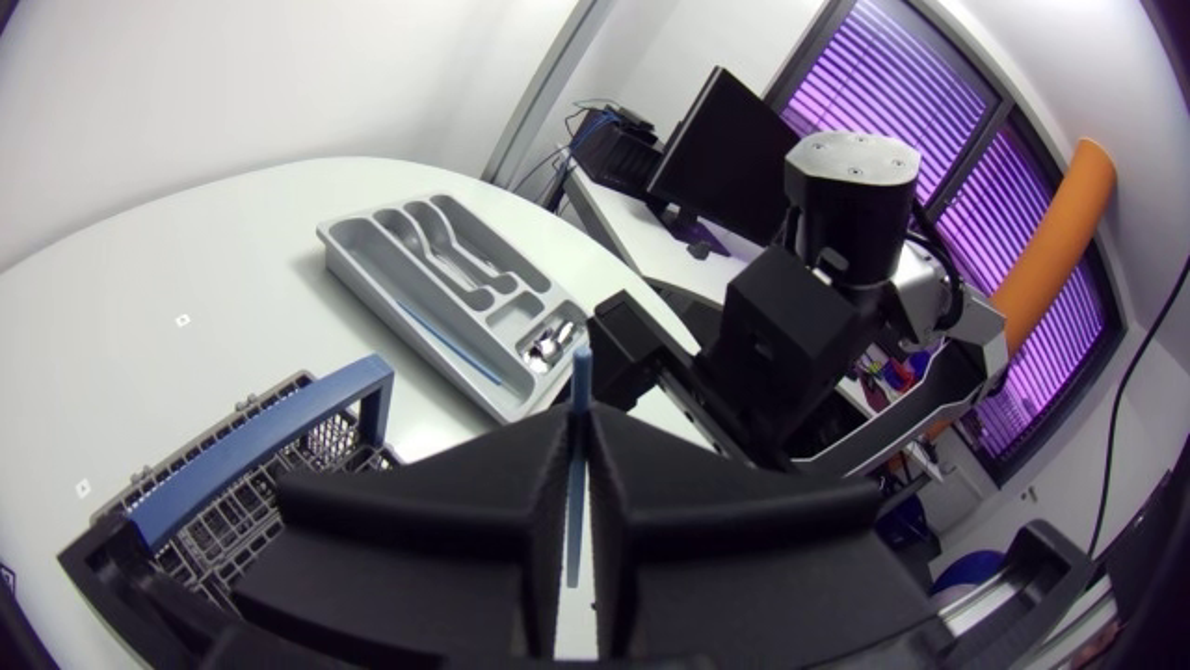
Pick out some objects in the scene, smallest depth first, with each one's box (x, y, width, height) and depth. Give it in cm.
- gray cutlery tray: [318, 195, 270, 227], 59.6 cm
- white desk: [565, 168, 197, 139], 120.8 cm
- black computer monitor: [647, 67, 151, 188], 123.8 cm

